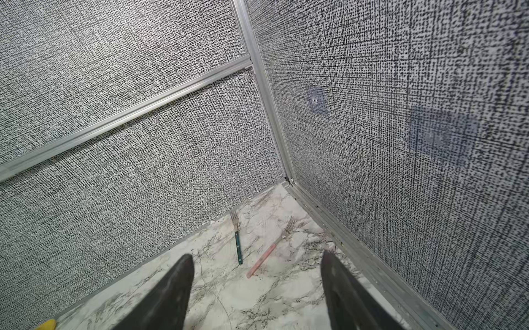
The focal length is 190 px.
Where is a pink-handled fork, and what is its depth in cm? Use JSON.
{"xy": [287, 230], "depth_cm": 60.8}
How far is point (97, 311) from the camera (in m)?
0.619
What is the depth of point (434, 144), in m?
0.244
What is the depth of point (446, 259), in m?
0.307
